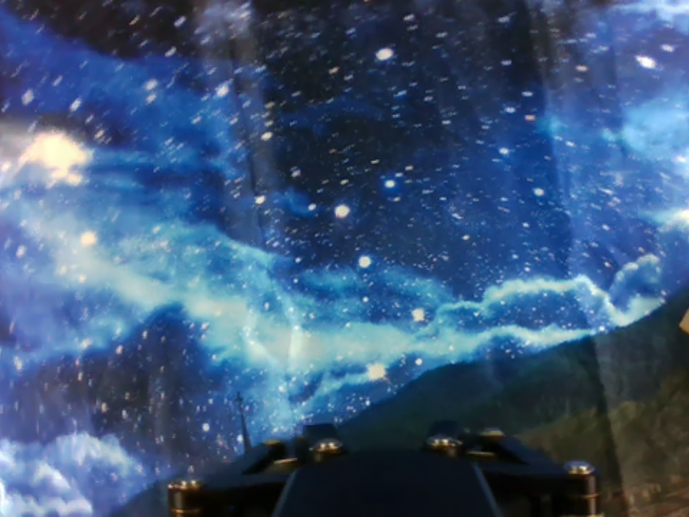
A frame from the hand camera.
<question>depth from camera for the point at <441, 348>
(in mm)</question>
<answer>447 mm</answer>
<question>How far from the point at <656, 162> is the point at <538, 63>? (in mm)</question>
<answer>109 mm</answer>
<question>How far is the point at <656, 162> from me, looking through this camera? (in mm)</question>
<answer>449 mm</answer>
<question>Where along the depth axis is the point at <678, 241>, counting from the camera? (in mm)</question>
<answer>445 mm</answer>
